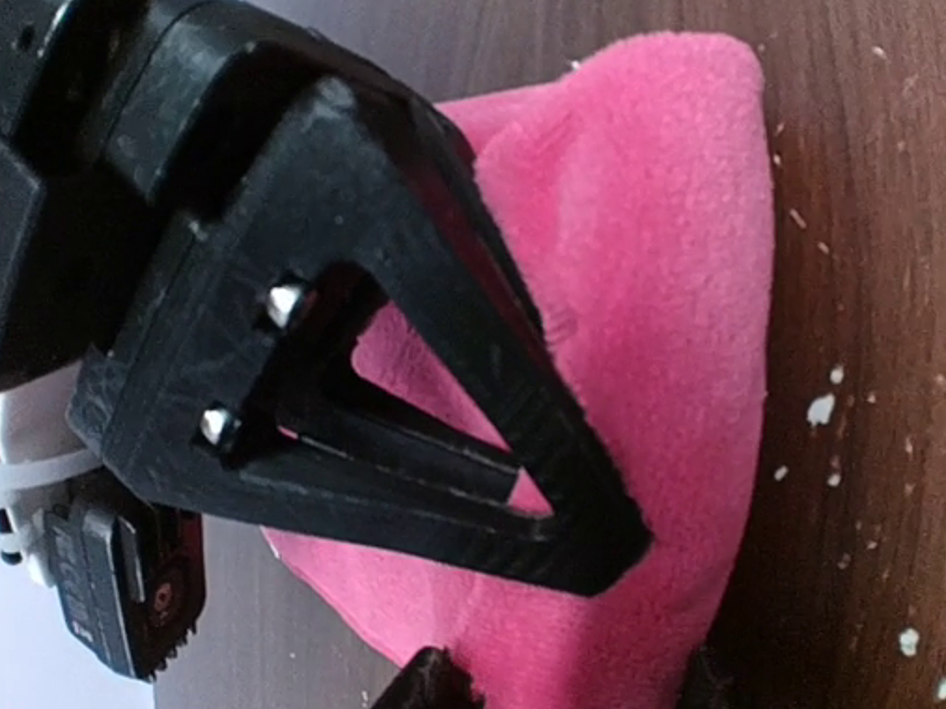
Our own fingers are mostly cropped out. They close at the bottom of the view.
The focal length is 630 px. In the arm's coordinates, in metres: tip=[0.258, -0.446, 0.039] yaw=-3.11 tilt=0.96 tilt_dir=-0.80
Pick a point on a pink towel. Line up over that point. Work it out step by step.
Pink towel: pixel (624, 172)
Going straight down, the gripper lands at: (565, 680)
Offset right in the picture ≈ 0.019 m
Offset up in the picture ≈ 0.079 m
Picture right, in the arm's axes = (cos(yaw), sin(yaw)) = (cos(-3.11), sin(-3.11)) = (-1.000, -0.032)
Picture up, in the arm's axes = (-sin(yaw), cos(yaw)) = (0.032, -1.000)
Move = offset right * picture right + offset up * picture up = 0.019 * (-1.000, -0.032) + 0.079 * (0.032, -1.000) = (-0.016, -0.080) m
Goal = tip + move = (0.258, -0.446) + (-0.016, -0.080) = (0.242, -0.526) m
Distance to move = sqrt((-0.016)^2 + (-0.080)^2) = 0.082 m
Lined up before moving (within 0.02 m)? 0.082 >= 0.02, so no
